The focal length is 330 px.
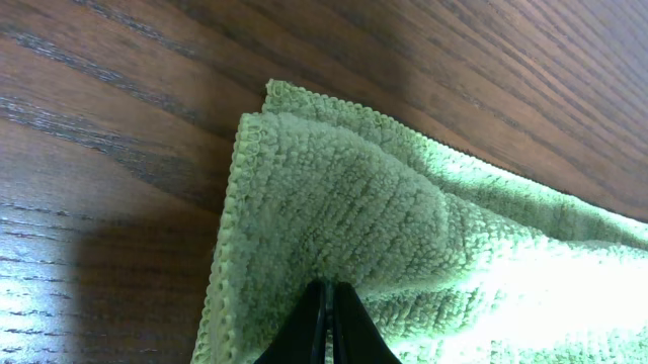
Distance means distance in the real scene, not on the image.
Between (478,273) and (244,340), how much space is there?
0.082 metres

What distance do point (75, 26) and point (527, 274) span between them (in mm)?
163

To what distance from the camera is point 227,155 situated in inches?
3.41

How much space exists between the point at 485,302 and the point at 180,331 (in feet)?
0.351

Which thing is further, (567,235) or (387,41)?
(567,235)

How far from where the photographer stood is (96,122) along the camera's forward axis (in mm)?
73

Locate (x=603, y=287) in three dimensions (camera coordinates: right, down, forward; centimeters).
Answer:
(13.8, 5.2, 16.2)

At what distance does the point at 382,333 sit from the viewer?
0.350 ft

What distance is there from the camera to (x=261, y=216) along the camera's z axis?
0.281 feet

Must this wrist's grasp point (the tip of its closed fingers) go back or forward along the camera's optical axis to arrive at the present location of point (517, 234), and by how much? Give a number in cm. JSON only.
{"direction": "forward", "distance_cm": 2.9}

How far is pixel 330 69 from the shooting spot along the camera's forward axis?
3.86 inches

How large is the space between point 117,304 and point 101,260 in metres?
0.012

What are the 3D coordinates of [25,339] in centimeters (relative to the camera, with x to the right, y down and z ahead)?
(-6.5, 3.4, 7.1)

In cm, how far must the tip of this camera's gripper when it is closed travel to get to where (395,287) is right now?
2.3

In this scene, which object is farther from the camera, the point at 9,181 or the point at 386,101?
the point at 386,101

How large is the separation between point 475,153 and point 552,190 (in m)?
0.053

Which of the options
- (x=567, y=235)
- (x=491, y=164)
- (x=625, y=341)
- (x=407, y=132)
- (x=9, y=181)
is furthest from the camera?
(x=625, y=341)

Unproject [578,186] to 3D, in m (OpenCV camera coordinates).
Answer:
(0.128, 0.002, 0.165)

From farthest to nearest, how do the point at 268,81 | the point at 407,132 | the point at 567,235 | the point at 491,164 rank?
the point at 567,235, the point at 491,164, the point at 407,132, the point at 268,81

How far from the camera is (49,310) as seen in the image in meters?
0.072

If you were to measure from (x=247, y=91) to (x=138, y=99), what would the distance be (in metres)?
0.026

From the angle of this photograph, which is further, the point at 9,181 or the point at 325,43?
the point at 325,43

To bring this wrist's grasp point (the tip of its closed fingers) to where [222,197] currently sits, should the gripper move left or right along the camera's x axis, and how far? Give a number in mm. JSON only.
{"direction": "left", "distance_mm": 27}

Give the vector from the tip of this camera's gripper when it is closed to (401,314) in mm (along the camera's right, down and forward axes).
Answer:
(26, 10, 14)

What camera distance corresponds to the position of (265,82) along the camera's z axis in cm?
9.0

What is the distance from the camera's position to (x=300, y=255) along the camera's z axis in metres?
0.091

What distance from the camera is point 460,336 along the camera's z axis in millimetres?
125
